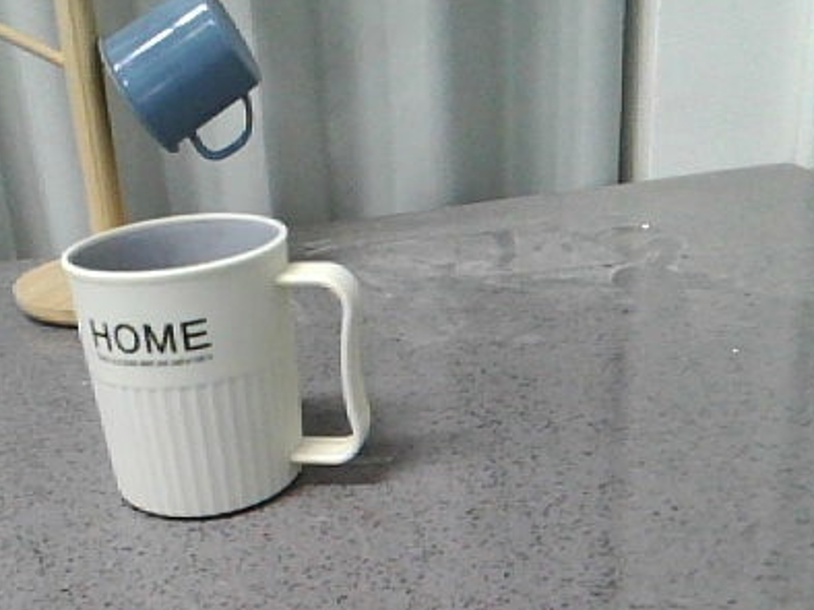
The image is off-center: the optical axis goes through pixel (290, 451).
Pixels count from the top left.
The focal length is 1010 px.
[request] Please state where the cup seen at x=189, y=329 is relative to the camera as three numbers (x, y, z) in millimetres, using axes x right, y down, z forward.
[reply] (-35, -41, 346)
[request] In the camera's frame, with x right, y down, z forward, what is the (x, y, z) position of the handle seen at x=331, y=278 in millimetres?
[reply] (14, -61, 356)
